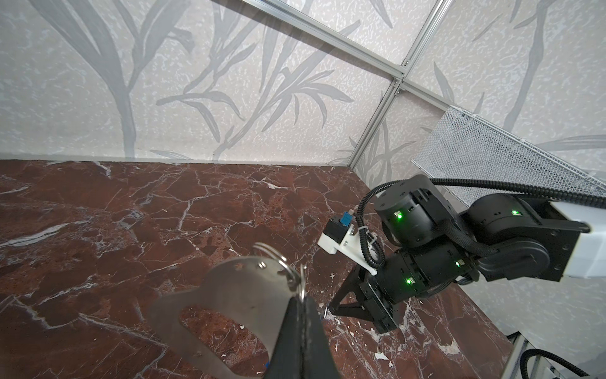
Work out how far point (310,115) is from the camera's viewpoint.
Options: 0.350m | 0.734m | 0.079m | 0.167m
0.734m

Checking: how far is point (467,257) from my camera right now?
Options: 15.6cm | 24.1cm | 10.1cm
24.1cm

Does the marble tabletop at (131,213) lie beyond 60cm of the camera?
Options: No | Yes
No

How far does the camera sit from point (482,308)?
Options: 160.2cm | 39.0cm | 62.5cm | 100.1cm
62.5cm

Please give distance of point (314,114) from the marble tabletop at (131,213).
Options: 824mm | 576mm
576mm

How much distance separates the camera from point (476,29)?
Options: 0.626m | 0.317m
0.626m

